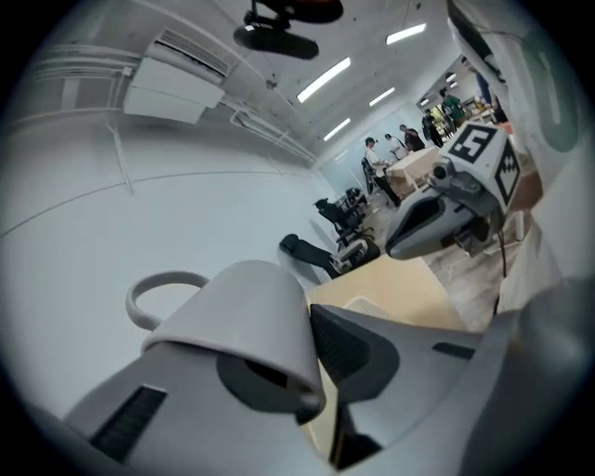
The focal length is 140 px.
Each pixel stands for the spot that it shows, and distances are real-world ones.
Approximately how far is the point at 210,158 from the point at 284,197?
1248mm

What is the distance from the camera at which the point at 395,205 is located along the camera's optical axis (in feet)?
9.391

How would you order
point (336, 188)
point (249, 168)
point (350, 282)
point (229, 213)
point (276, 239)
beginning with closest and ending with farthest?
point (350, 282)
point (229, 213)
point (276, 239)
point (249, 168)
point (336, 188)

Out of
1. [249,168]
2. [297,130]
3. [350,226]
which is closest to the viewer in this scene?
[249,168]

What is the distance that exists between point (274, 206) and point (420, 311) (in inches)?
72.13

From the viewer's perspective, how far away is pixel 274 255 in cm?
139.9

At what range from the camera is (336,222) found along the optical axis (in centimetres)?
252.5

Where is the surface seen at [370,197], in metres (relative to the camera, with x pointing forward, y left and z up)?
(4.412, -2.430, 1.388)

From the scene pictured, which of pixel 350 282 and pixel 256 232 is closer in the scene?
pixel 350 282

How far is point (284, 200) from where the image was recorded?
218.7 centimetres

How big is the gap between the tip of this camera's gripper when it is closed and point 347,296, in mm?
588

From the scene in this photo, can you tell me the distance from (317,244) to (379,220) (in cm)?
166.8

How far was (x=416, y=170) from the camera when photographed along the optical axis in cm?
186.0

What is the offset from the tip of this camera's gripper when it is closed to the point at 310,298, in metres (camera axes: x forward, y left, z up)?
(0.682, -0.055, -0.308)

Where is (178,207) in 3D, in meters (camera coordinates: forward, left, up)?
(0.822, 0.881, 0.220)

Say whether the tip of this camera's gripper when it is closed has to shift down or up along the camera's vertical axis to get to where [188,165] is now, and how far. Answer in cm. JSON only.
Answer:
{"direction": "up", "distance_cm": 75.3}

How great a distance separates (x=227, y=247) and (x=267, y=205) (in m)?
0.890

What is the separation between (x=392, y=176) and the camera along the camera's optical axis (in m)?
2.679

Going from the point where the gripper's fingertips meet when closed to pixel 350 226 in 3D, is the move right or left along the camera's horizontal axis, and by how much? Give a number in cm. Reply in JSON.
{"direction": "right", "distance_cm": 83.6}

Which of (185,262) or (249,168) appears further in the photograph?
(249,168)

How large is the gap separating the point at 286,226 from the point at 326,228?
1473mm

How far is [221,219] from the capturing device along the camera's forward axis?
1105mm

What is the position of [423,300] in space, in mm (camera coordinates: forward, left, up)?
(318, -370, -188)

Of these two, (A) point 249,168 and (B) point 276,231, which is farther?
(A) point 249,168

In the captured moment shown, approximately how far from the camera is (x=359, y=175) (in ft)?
15.806

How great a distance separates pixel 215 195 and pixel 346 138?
5208mm

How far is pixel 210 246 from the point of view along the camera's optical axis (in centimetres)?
90.9
